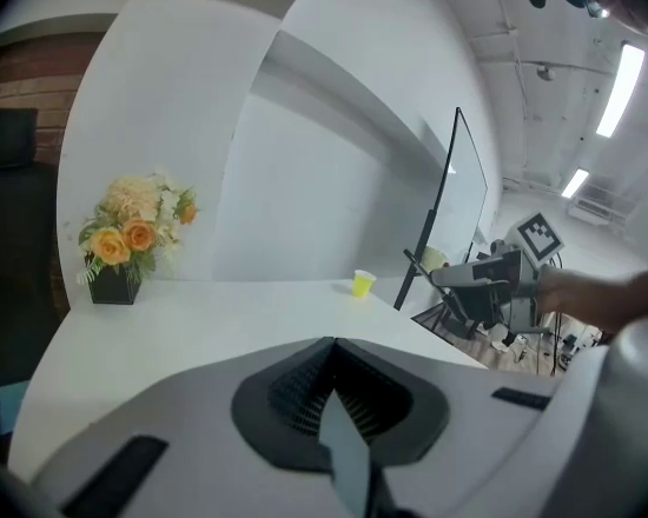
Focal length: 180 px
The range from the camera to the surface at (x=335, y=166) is 705 millimeters.
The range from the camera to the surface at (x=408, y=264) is 1404 millimeters.
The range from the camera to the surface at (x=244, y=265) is 654 millimeters.
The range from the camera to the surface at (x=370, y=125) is 710 millimeters.
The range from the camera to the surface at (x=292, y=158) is 596 millimeters.
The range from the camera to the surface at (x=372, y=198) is 897 millimeters.
